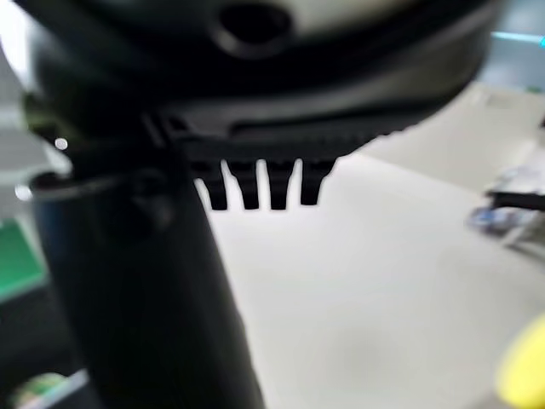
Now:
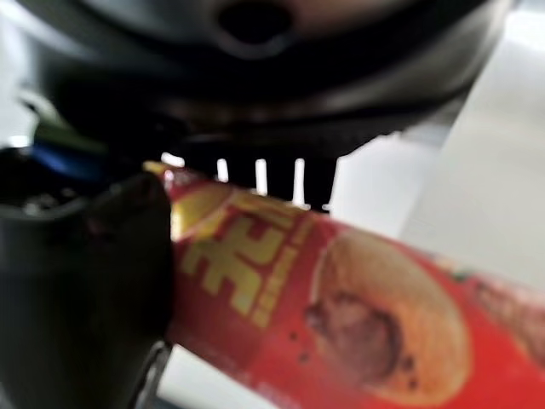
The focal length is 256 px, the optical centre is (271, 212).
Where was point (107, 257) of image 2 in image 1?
moved
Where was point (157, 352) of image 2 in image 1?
on the gripper
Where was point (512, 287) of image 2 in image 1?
out of view
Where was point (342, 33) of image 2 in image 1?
on the gripper
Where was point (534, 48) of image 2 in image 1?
out of view
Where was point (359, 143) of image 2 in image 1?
on the gripper
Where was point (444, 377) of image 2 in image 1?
out of view
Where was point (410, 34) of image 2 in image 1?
on the gripper
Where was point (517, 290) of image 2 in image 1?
out of view
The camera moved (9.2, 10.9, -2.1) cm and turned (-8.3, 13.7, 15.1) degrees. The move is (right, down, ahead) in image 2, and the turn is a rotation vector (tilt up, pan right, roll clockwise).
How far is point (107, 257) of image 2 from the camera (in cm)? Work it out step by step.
Match in image 1: it moved, so can't triangulate
Depth by eye ~ 5.4 cm
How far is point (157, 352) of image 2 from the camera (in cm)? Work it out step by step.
Match in image 1: it moves with the camera, so can't triangulate
Depth by eye ~ 7.4 cm
